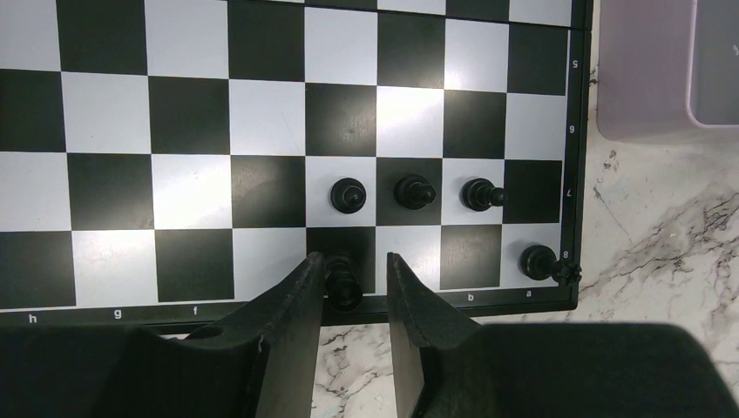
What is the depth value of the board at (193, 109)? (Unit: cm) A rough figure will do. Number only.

16

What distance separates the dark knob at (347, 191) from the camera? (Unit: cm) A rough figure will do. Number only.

16

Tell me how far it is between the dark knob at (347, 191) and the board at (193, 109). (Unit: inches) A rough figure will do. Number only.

3

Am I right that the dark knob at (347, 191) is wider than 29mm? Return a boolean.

False

